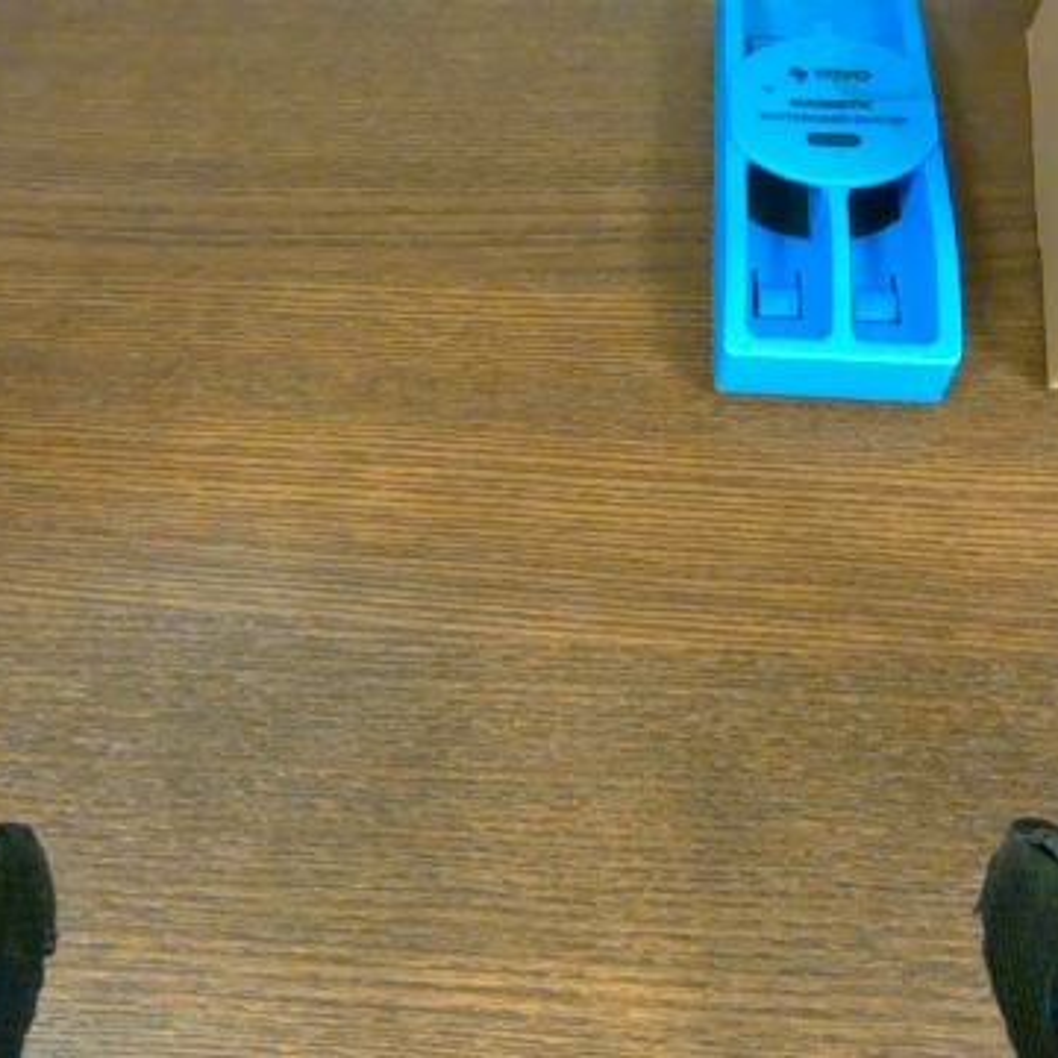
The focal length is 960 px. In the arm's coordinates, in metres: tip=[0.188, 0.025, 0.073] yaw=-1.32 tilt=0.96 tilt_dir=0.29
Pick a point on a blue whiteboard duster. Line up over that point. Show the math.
Blue whiteboard duster: pixel (836, 221)
Where the gripper would land: (551, 952)
Offset right in the picture ≈ 0.068 m
Offset up in the picture ≈ 0.154 m
Picture right, in the arm's axes = (cos(yaw), sin(yaw)) = (cos(-1.32), sin(-1.32)) = (0.248, -0.969)
Picture up, in the arm's axes = (-sin(yaw), cos(yaw)) = (0.969, 0.248)
Move = offset right × picture right + offset up × picture up = 0.068 × (0.248, -0.969) + 0.154 × (0.969, 0.248) = (0.166, -0.028) m
Goal = tip + move = (0.188, 0.025) + (0.166, -0.028) = (0.354, -0.003) m
Distance to move = √(0.166² + (-0.028)²) = 0.168 m
Lined up already (within 0.02 m)? 0.168 ≥ 0.02, so no
